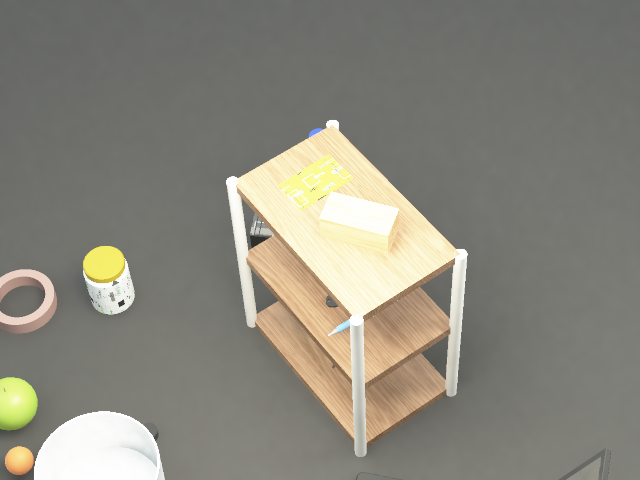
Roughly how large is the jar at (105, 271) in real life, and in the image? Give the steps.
Actual size ≈ 10.7 cm
Edges: (98, 247), (118, 312)
Size in the image = √((118 − 98)² + (312 − 247)²) = 68 px
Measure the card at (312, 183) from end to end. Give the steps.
Actual size ≈ 8.2 cm
Edges: (290, 197), (340, 166)
Size in the image = √((340 − 290)² + (197 − 166)²) = 59 px
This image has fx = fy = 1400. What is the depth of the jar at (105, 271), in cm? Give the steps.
Depth = focal length × actual size / size in the image = 1400 × 10.7 / 68 = 220.3 cm
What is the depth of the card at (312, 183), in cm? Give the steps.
Depth = focal length × actual size / size in the image = 1400 × 8.2 / 59 = 194.6 cm
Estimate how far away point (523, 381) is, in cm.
204.8
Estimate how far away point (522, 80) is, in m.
2.403
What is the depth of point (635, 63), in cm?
241.7
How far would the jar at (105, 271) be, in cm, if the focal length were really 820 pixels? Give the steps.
Depth = focal length × actual size / size in the image = 820 × 10.7 / 68 = 129.0 cm
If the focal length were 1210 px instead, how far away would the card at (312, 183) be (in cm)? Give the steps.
Depth = focal length × actual size / size in the image = 1210 × 8.2 / 59 = 168.2 cm
